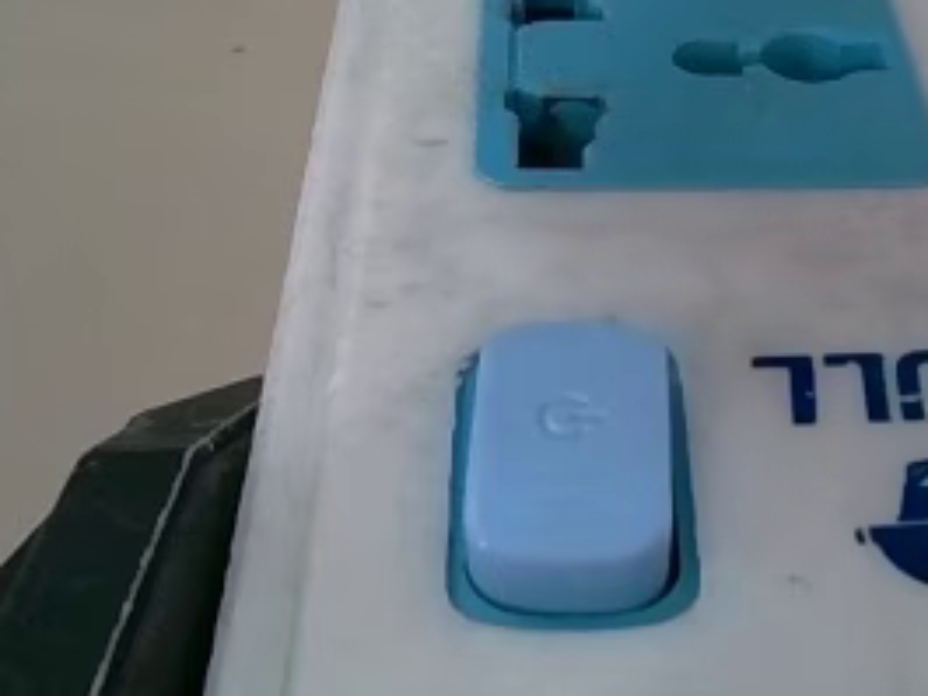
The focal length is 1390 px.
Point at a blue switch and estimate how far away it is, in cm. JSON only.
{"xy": [565, 438], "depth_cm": 6.9}
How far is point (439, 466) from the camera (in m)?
0.07
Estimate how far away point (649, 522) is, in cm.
6.6
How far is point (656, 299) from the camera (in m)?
0.08
